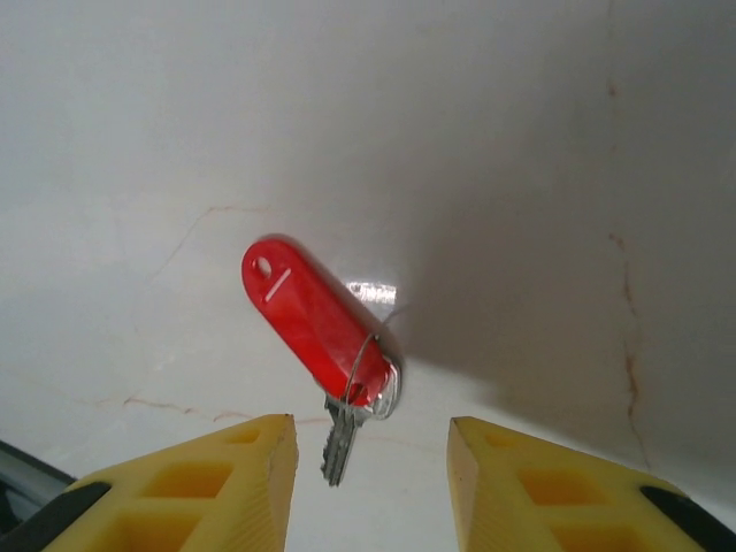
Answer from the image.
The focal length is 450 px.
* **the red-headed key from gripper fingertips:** 3 cm
